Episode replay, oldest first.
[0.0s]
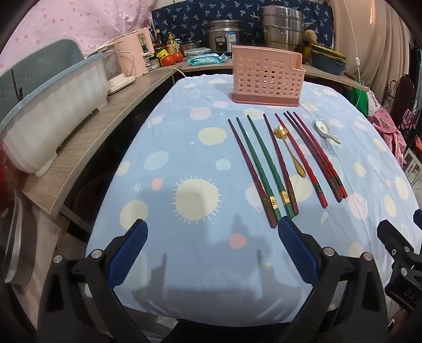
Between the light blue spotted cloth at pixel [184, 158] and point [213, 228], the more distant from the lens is the light blue spotted cloth at pixel [184, 158].
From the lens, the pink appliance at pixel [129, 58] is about 535 millimetres away.
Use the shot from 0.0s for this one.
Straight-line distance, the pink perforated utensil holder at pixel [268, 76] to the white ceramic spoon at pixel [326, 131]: 183 millimetres.
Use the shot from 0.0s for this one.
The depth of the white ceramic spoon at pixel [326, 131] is 287 millimetres.
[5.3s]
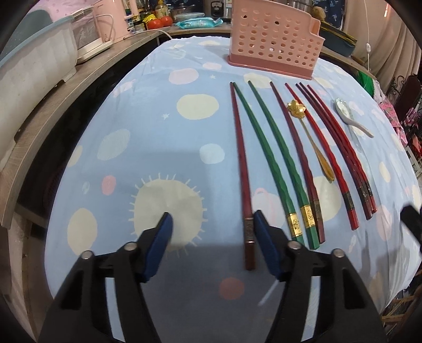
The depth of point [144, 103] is 198 millimetres.
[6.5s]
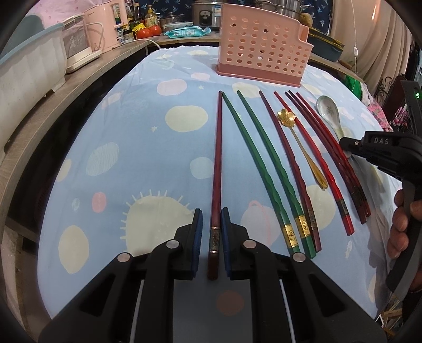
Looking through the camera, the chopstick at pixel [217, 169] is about 148 millimetres away.
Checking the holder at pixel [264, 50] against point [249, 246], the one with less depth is point [249, 246].
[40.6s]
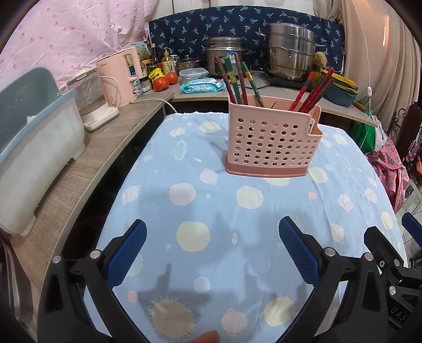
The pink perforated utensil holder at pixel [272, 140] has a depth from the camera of 262 millimetres.
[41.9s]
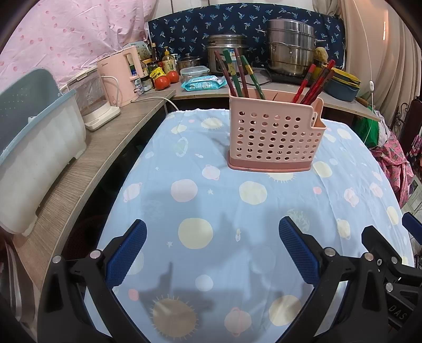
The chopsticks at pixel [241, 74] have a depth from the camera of 244 millimetres.
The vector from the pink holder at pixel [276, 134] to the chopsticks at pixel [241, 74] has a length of 121 millimetres.
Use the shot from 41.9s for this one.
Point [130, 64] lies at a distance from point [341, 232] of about 875 millimetres.
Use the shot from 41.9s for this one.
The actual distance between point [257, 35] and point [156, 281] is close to 1296 millimetres.
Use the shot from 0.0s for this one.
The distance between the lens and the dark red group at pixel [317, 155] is 240 millimetres.
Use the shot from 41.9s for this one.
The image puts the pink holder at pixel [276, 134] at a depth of 254 millimetres.
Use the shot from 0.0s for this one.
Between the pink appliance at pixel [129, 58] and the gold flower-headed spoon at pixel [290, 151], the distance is 754 millimetres.
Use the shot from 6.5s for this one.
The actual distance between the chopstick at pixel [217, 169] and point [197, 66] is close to 260 millimetres.
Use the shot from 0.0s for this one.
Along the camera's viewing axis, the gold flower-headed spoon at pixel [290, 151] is 256 millimetres out.
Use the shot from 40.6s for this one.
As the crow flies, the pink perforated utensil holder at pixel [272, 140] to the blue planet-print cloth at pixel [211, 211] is 160 millimetres.
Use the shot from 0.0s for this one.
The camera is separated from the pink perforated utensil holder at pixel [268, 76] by 319 millimetres.
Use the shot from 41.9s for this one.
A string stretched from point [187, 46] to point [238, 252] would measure 1284 millimetres.
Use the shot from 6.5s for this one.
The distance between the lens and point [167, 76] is 260 millimetres.
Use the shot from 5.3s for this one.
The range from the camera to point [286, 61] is 234 millimetres.
